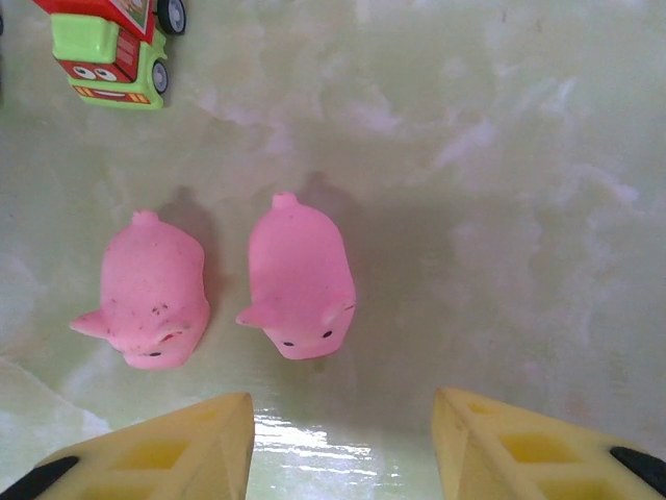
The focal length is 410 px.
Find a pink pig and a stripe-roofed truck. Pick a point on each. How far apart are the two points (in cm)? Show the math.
Pink pig: pixel (153, 311), depth: about 11.7 cm
Stripe-roofed truck: pixel (109, 42), depth: about 12.0 cm
Offset across the image: about 8.1 cm
Depth offset = 12.0 - 11.7 = 0.3 cm
Total distance = sqrt(offset across the image^2 + depth offset^2) = sqrt(8.1^2 + 0.3^2) = 8.1 cm
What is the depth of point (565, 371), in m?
0.128
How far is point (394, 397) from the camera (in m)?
0.133
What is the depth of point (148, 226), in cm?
12.1
